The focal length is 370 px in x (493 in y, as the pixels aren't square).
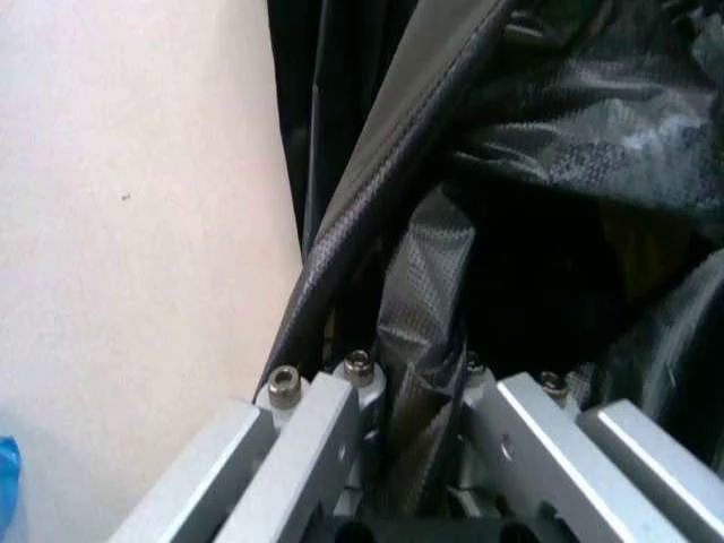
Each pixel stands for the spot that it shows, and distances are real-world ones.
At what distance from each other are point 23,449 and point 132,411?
9.1cm

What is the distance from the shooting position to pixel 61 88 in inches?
12.13

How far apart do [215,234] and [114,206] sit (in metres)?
0.087

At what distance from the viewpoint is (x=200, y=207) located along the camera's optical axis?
1.123 feet

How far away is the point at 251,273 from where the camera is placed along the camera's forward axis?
359 millimetres

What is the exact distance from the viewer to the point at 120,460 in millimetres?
345

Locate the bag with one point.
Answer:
[543,227]

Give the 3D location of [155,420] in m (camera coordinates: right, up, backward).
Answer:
(-0.195, -0.106, -0.349)

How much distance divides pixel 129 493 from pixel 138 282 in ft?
0.507

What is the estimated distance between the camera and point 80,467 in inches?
13.29

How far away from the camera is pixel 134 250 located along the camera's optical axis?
33.2 cm

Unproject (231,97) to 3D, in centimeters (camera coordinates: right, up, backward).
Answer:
(-11.9, 12.3, -34.0)

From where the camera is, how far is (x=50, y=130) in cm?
30.9

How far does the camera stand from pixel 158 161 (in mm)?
330

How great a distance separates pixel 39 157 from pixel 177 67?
12.8cm
